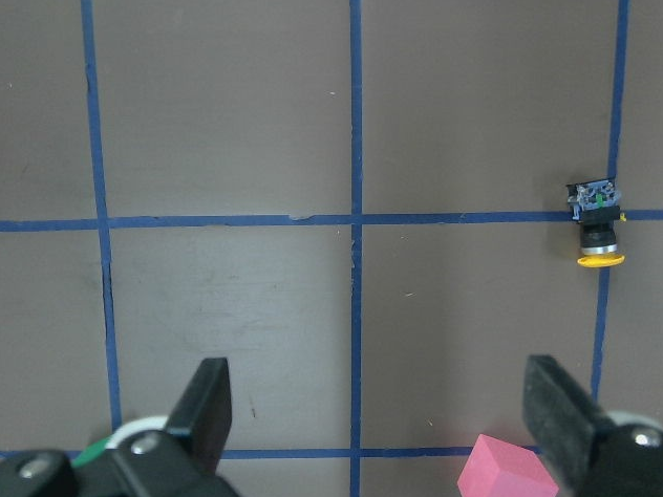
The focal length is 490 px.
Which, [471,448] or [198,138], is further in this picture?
[471,448]

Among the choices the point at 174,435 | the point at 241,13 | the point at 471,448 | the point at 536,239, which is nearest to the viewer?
the point at 174,435

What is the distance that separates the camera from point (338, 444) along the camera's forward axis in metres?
0.493

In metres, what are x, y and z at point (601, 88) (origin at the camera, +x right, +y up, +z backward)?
(0.245, 0.145, -0.439)

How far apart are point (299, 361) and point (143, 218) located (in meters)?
0.200

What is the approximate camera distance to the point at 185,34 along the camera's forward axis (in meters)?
0.435

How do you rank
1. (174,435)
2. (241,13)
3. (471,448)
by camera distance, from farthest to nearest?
1. (471,448)
2. (241,13)
3. (174,435)

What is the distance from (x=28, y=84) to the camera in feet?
1.452

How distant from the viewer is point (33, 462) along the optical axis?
93 millimetres

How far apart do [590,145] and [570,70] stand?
0.229ft

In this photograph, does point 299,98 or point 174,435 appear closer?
point 174,435

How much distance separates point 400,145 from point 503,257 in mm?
144

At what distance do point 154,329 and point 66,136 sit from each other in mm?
195

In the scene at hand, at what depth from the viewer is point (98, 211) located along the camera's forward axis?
0.460 metres

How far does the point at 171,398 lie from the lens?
48.7 cm

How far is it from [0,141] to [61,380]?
0.233 metres

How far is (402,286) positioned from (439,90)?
0.602 ft

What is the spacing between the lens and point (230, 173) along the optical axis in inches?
17.84

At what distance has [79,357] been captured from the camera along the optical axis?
0.481 meters

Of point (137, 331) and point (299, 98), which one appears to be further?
point (137, 331)

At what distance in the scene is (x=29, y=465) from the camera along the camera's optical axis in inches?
3.64

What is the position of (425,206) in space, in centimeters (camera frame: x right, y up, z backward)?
(8.8, 4.0, -45.6)

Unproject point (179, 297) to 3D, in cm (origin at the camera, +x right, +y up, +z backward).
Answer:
(-14.5, -4.7, -47.2)
